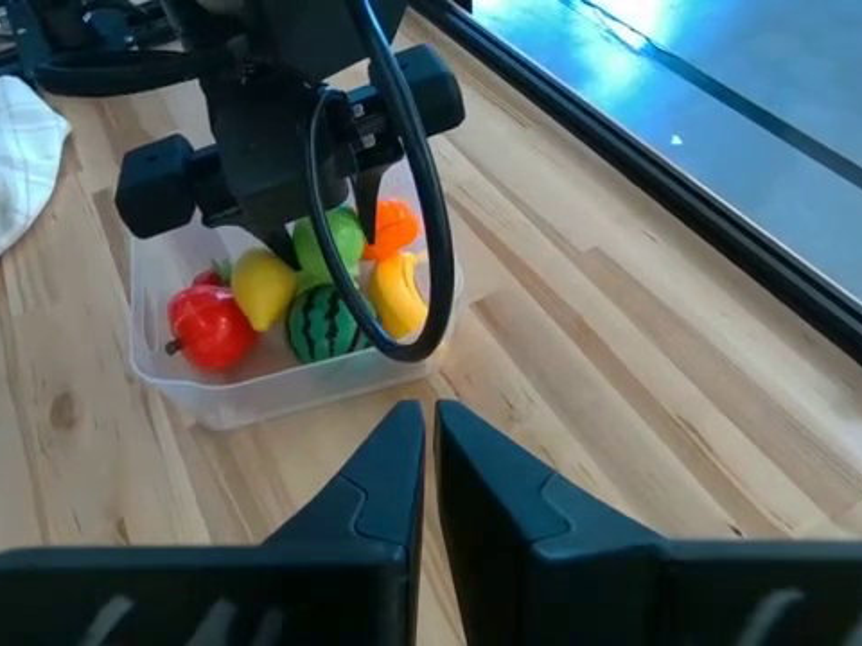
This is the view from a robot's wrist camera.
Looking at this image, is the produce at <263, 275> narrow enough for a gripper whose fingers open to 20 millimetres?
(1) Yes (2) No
2

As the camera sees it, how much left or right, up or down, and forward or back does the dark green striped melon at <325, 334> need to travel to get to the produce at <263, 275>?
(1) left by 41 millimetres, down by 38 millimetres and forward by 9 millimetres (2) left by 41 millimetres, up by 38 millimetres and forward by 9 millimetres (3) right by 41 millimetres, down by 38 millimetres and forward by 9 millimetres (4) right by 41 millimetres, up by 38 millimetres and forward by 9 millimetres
2

